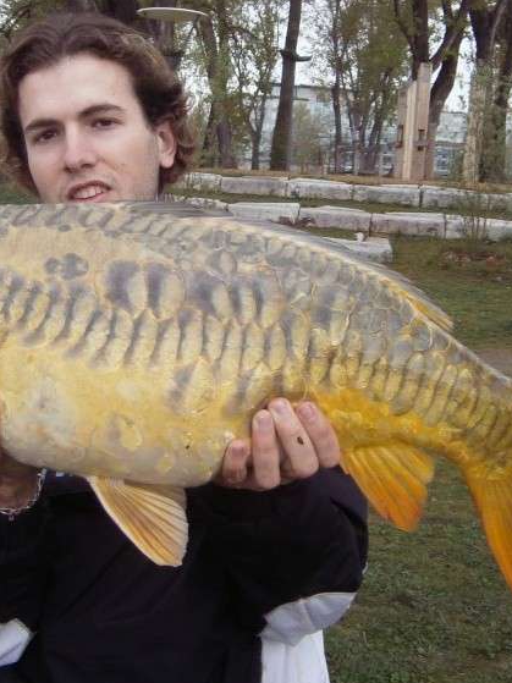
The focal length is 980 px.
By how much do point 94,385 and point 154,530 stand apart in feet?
0.95

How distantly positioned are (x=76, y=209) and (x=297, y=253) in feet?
1.48

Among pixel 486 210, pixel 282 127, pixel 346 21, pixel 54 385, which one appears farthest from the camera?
pixel 346 21

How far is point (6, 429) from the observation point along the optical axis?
72.9 inches

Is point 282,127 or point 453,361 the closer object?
point 453,361

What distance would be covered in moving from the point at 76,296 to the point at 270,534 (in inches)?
23.0

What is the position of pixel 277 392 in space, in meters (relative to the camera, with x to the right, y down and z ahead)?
(0.04, 0.10, 1.91)

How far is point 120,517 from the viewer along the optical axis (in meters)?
1.85

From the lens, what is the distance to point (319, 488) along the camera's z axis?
2.00 metres

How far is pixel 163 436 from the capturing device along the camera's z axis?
1863 mm

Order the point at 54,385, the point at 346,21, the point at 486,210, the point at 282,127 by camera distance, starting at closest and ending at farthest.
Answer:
the point at 54,385 < the point at 486,210 < the point at 282,127 < the point at 346,21

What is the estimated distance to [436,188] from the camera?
18.5m

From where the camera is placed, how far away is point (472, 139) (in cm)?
1853

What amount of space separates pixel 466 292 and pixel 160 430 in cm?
1180

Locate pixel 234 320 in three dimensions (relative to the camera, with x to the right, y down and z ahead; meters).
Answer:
(-0.04, -0.04, 1.88)

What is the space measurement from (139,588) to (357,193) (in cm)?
1687

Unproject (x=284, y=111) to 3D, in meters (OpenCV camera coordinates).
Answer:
(0.82, -6.59, 27.91)

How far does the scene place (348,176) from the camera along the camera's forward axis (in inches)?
885

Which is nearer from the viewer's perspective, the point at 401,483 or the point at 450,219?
the point at 401,483

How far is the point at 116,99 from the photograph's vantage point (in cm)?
234

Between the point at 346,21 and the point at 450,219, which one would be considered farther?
the point at 346,21

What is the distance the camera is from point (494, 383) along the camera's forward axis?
6.79 ft

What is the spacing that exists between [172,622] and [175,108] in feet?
4.31
